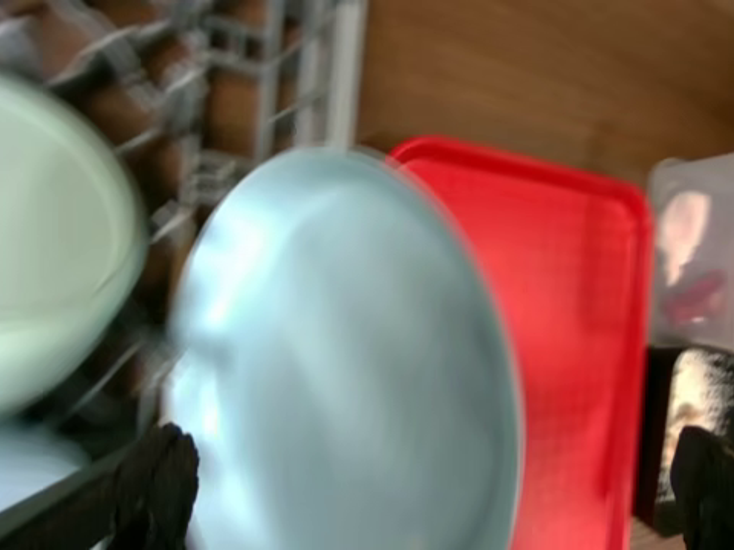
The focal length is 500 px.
> Is the red tray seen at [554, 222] positioned to the left or right of the gripper in this frame?
right
